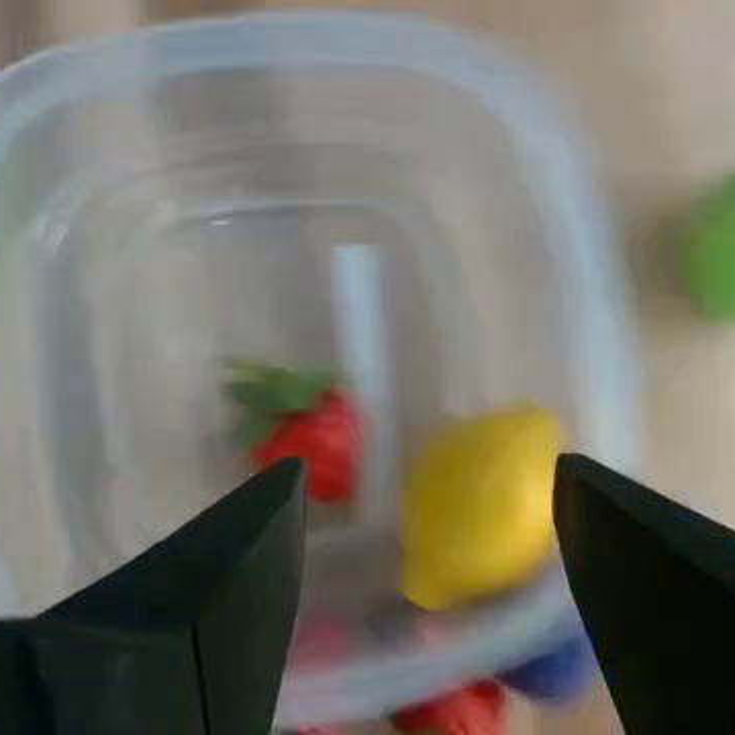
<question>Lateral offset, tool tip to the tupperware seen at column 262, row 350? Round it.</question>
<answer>0.05 m left</answer>
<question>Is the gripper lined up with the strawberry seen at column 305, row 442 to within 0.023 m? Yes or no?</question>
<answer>No</answer>
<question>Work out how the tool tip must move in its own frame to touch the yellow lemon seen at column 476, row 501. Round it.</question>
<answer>0.01 m right; 0.03 m down; 0.05 m forward</answer>
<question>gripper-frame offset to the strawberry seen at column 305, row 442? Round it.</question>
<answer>0.03 m left; 0.03 m down; 0.08 m forward</answer>
